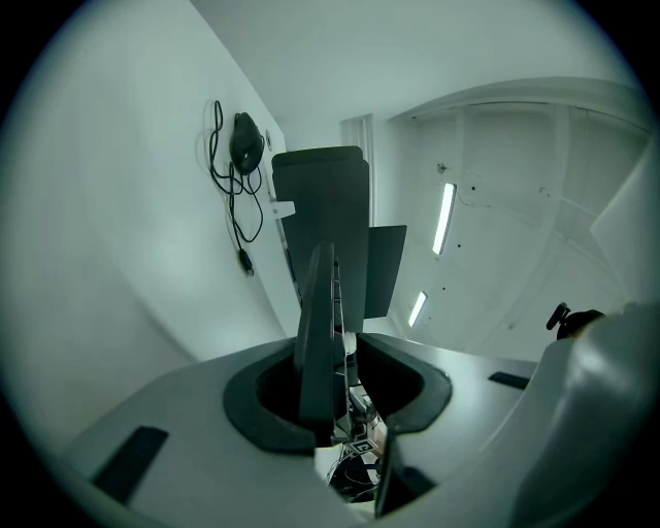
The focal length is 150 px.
**Question:** The surface at (452, 153) and the surface at (345, 126): distance (meters)? Just the number.
**Answer:** 2.06

**Question:** Estimate the distance between the camera and the surface at (406, 314). (in meters) Just the number.
**Answer:** 4.61

**Question:** Checking: how far is the surface at (307, 200) from my camera right now (meters)? Just the number.
**Answer:** 0.37

**Question:** How far does the camera sit from the surface at (372, 120) (meters)? Just the number.
**Answer:** 2.25

**Question:** Tell me how far into the scene the surface at (345, 126) sits, measured from the camera. (in meters) Just the number.
**Answer:** 2.49

**Question:** How far from the camera would you say the surface at (468, 329) is (meters)? Just the number.
**Answer:** 2.50

**Question:** What's the as-the-crow-flies distance from the surface at (372, 120) to the surface at (406, 314) (meters)? Just the number.
**Answer:** 5.20

